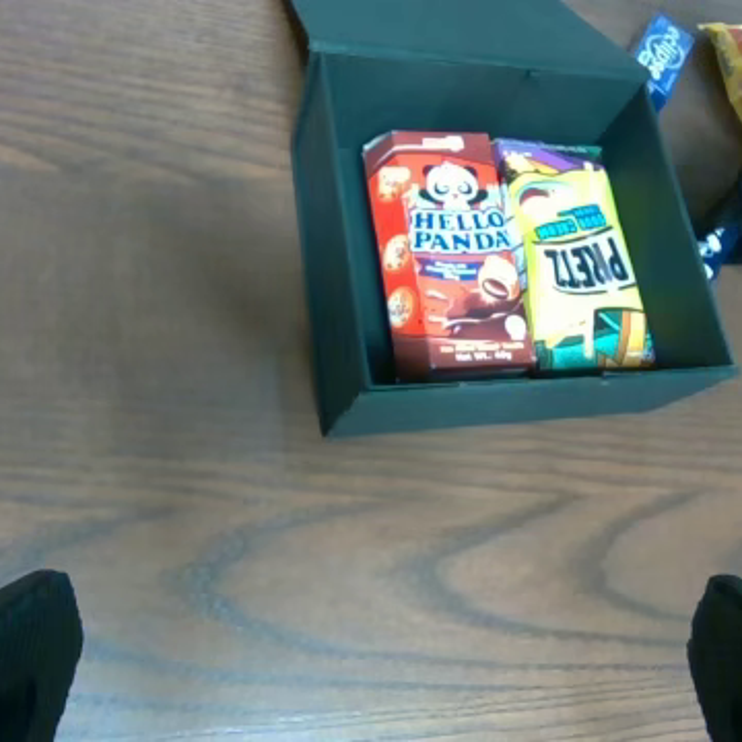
How far the fingers are from the Hello Panda box @ (450, 271)?
1: 0.27 m
2: 0.11 m
3: 0.17 m
4: 0.07 m
1
Required end-effector translation to the lid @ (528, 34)?
1: right 0.09 m / down 0.08 m / forward 0.38 m
2: left 0.09 m / up 0.08 m / forward 0.38 m
3: left 0.09 m / down 0.08 m / forward 0.38 m
4: right 0.09 m / up 0.08 m / forward 0.38 m
4
